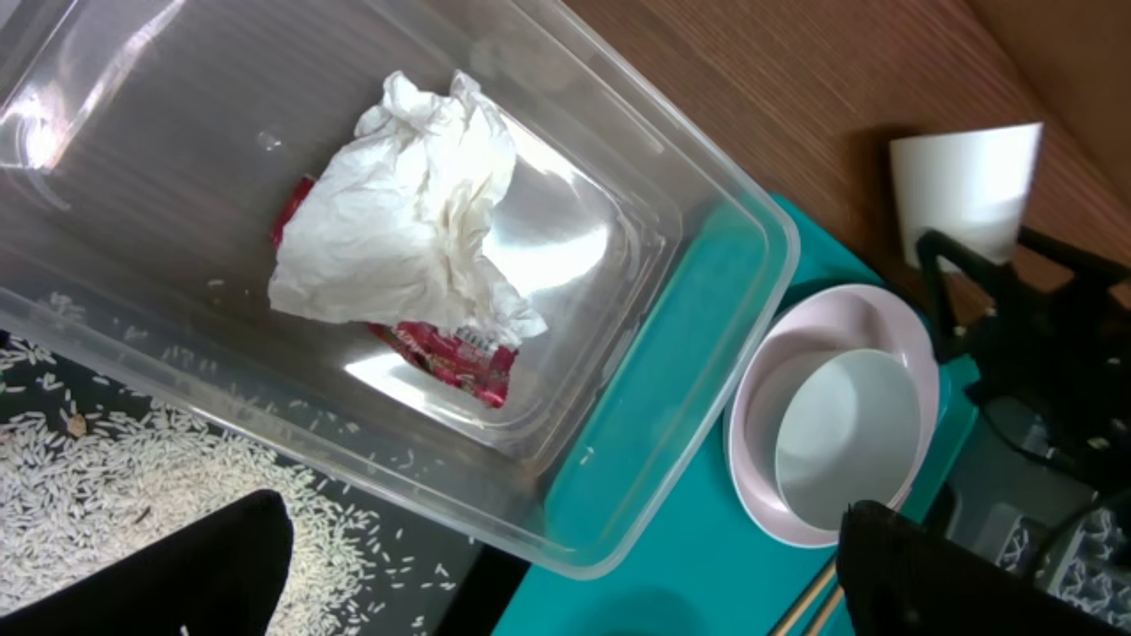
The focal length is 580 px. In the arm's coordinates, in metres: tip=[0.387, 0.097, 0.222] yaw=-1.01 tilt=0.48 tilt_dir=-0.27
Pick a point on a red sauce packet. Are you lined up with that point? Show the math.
Red sauce packet: pixel (465, 361)
Going straight down, the gripper lands at: (421, 337)
Error right in the image ≈ 0.021 m
Error up in the image ≈ -0.013 m
Image right, in the arm's axes = (cos(yaw), sin(yaw)) = (cos(-1.01), sin(-1.01)) = (0.532, -0.847)
Image up, in the arm's axes = (-sin(yaw), cos(yaw)) = (0.847, 0.532)
Move = error right × image right + error up × image up = 0.021 × (0.532, -0.847) + (-0.013) × (0.847, 0.532) = (0.000, -0.025) m
Goal = tip + move = (0.387, 0.097) + (0.000, -0.025) = (0.387, 0.072) m
Distance to move = √(0.000² + (-0.025)²) = 0.025 m
Lined up (within 0.02 m)? 0.025 ≥ 0.02, so no
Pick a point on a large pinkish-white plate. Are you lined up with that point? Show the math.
Large pinkish-white plate: pixel (854, 317)
Going straight down, the gripper lands at: (421, 337)
Error right in the image ≈ 0.296 m
Error up in the image ≈ -0.006 m, after correcting for the viewing angle (in raw pixels, the point is above the landing spot)
Image right, in the arm's axes = (cos(yaw), sin(yaw)) = (cos(-1.01), sin(-1.01)) = (0.532, -0.847)
Image up, in the arm's axes = (-sin(yaw), cos(yaw)) = (0.847, 0.532)
Move = error right × image right + error up × image up = 0.296 × (0.532, -0.847) + (-0.006) × (0.847, 0.532) = (0.152, -0.254) m
Goal = tip + move = (0.387, 0.097) + (0.152, -0.254) = (0.539, -0.157) m
Distance to move = √(0.152² + (-0.254)²) = 0.296 m
Lined up (within 0.02 m)? 0.296 ≥ 0.02, so no
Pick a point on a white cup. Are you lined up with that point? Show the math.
White cup: pixel (964, 170)
Going straight down, the gripper lands at: (421, 337)
Error right in the image ≈ 0.311 m
Error up in the image ≈ 0.088 m
Image right, in the arm's axes = (cos(yaw), sin(yaw)) = (cos(-1.01), sin(-1.01)) = (0.532, -0.847)
Image up, in the arm's axes = (-sin(yaw), cos(yaw)) = (0.847, 0.532)
Move = error right × image right + error up × image up = 0.311 × (0.532, -0.847) + 0.088 × (0.847, 0.532) = (0.240, -0.217) m
Goal = tip + move = (0.387, 0.097) + (0.240, -0.217) = (0.627, -0.120) m
Distance to move = √(0.240² + (-0.217)²) = 0.324 m
Lined up (within 0.02 m)? 0.324 ≥ 0.02, so no
